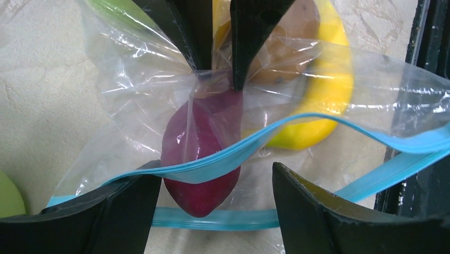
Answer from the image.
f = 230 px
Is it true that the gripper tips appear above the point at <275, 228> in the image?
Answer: Yes
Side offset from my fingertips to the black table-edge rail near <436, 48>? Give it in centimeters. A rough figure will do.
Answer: Right 21 cm
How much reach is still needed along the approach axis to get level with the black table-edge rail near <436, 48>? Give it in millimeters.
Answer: Approx. 127 mm
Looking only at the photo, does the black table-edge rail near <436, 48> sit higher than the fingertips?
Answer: Yes
